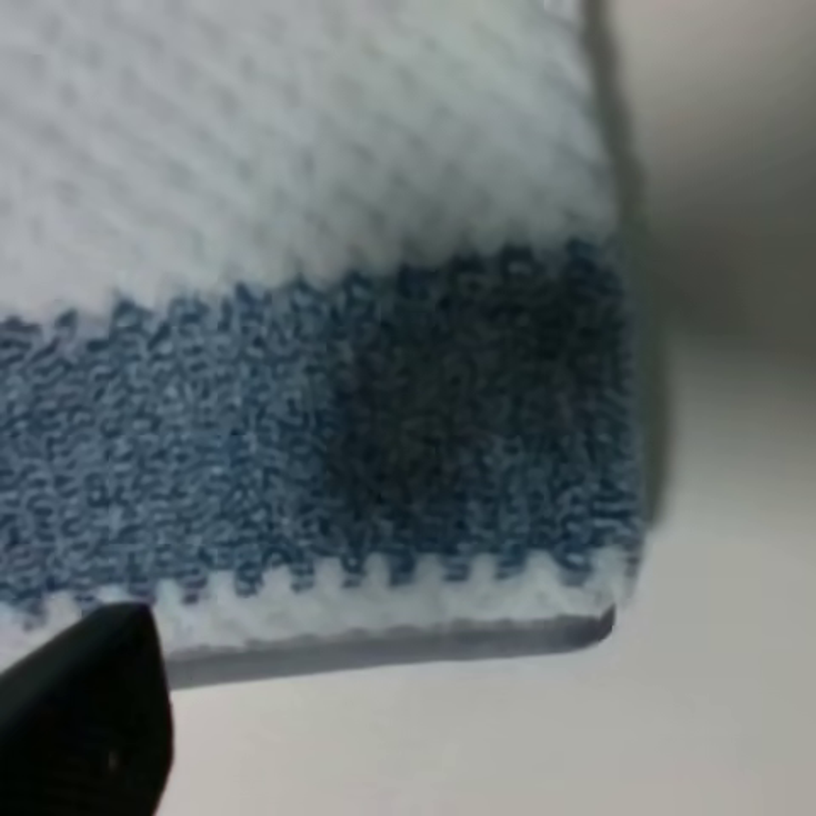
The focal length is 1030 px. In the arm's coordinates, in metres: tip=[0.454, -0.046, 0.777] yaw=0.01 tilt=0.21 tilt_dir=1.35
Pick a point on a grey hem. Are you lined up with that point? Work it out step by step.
Grey hem: at (391, 643)
Where the gripper would land: (564, 580)
Gap right in the image ≈ -0.026 m
Gap up in the image ≈ -0.011 m
Image right, in the arm's axes = (cos(yaw), sin(yaw)) = (cos(0.01), sin(0.01)) = (1.000, 0.010)
Image up, in the arm's axes = (-sin(yaw), cos(yaw)) = (-0.010, 1.000)
Move = gap right * image right + gap up * image up = -0.026 * (1.000, 0.010) + (-0.011) * (-0.010, 1.000) = (-0.026, -0.011) m
Target = tip + move = (0.454, -0.046) + (-0.026, -0.011) = (0.428, -0.057) m
Length of the move = sqrt((-0.026)^2 + (-0.011)^2) = 0.028 m
Lined up (within 0.02 m)? 0.028 >= 0.02, so no
